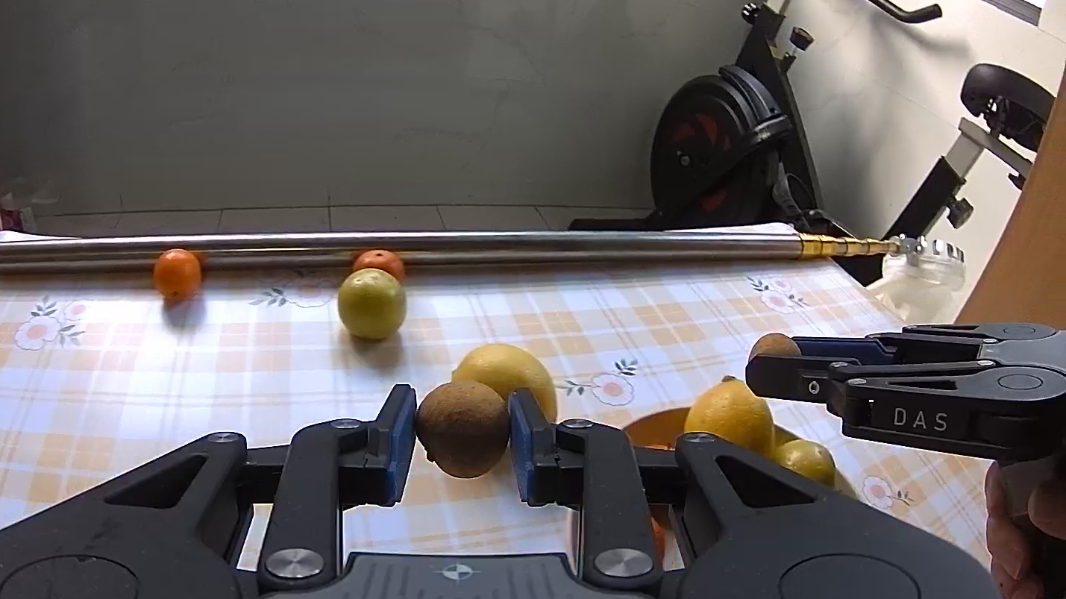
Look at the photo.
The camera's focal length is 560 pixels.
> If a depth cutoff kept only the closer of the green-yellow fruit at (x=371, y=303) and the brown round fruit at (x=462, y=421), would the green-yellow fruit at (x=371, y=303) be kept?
No.
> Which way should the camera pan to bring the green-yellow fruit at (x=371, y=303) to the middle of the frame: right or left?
Left.
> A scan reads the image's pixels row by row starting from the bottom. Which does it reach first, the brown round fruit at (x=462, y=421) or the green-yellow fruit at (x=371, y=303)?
The brown round fruit.
